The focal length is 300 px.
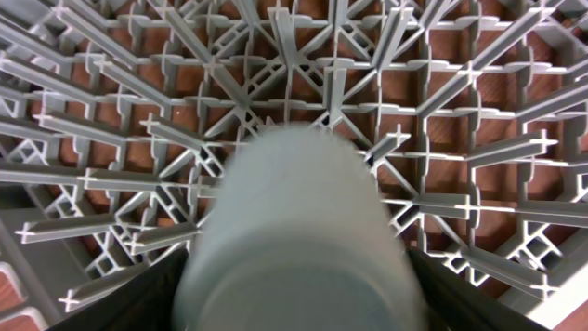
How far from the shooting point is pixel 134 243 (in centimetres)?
17.5

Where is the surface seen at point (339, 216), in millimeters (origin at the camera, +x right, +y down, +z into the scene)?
(10, 11, 66)

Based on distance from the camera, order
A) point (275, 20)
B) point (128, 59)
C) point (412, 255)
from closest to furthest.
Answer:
point (412, 255) < point (275, 20) < point (128, 59)

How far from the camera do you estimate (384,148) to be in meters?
0.201

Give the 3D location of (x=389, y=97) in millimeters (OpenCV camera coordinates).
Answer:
(81, -58, 255)

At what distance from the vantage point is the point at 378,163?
0.792 ft

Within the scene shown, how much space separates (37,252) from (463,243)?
335 mm

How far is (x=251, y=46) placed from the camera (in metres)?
0.261

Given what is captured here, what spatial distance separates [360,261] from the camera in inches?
2.39

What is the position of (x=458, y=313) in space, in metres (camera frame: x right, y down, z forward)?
(0.035, 0.032, 0.065)

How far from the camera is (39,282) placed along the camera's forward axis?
22.1cm

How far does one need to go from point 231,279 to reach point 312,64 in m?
0.227

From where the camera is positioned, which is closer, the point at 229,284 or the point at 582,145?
the point at 229,284

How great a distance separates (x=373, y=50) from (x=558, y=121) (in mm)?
158

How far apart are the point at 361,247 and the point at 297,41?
23.8 cm

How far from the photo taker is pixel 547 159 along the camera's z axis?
242 mm

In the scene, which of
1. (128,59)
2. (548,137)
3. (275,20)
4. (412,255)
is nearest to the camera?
(412,255)

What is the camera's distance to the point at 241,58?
25.9cm

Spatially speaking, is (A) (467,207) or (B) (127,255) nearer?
(A) (467,207)

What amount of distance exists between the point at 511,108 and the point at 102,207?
1.200ft

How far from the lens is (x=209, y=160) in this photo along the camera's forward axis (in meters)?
0.257

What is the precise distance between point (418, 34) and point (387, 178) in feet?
0.403

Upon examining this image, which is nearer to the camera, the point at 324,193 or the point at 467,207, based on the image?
the point at 324,193
